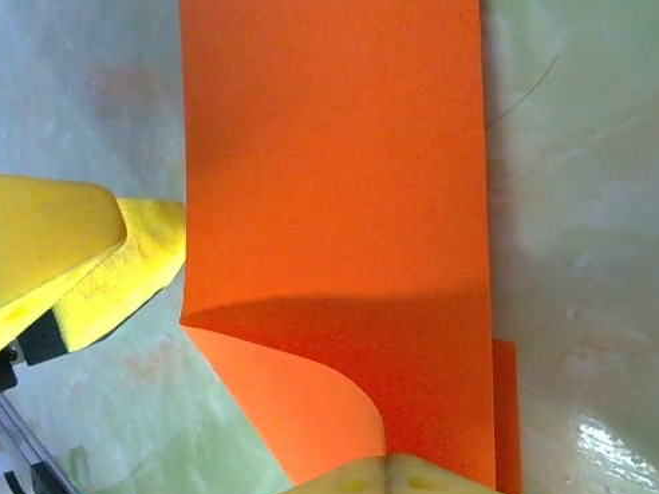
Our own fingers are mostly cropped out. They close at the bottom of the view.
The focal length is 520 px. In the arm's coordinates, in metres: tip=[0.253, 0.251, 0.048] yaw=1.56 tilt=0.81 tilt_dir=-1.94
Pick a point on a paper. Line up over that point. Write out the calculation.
Paper: at (347, 157)
Going straight down, the gripper lands at: (486, 424)
Error right in the image ≈ -0.041 m
Error up in the image ≈ 0.060 m
Image right, in the arm's axes = (cos(yaw), sin(yaw)) = (cos(1.56), sin(1.56)) = (0.011, 1.000)
Image up, in the arm's axes = (-sin(yaw), cos(yaw)) = (-1.000, 0.011)
Move = error right × image right + error up × image up = -0.041 × (0.011, 1.000) + 0.060 × (-1.000, 0.011) = (-0.060, -0.040) m
Target = tip + move = (0.253, 0.251) + (-0.060, -0.040) = (0.193, 0.211) m
Length of the move = √((-0.060)² + (-0.040)²) = 0.072 m
Already lined up (within 0.02 m)? 0.072 ≥ 0.02, so no
